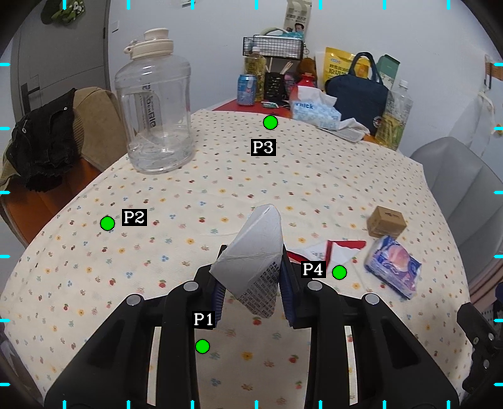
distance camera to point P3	18.8 inches
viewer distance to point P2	7.6 inches
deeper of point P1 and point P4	Point P4
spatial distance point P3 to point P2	17.2 inches
